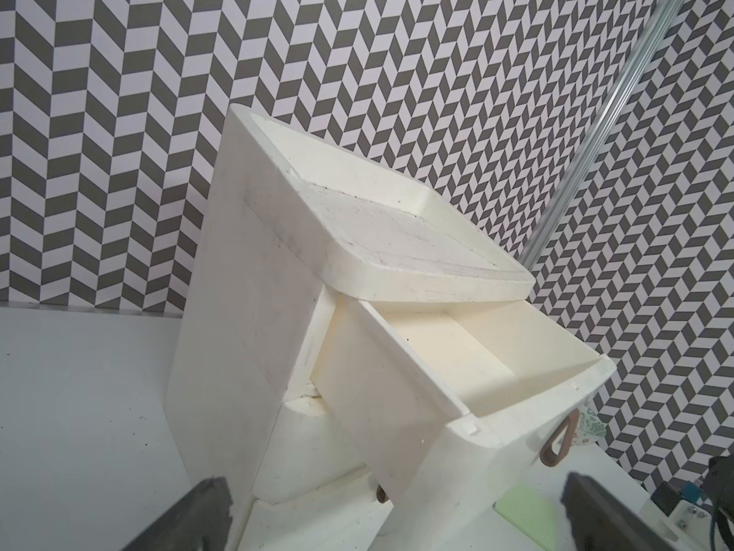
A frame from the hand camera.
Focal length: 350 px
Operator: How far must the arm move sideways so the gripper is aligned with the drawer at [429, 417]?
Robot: Around 2.1cm right.
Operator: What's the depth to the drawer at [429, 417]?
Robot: Depth: 15.9cm.
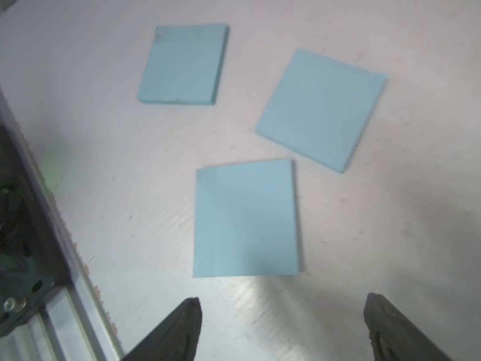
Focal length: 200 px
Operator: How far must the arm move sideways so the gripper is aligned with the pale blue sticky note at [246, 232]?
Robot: Around 1.8cm left.
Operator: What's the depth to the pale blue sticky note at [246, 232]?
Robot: Depth: 14.9cm.
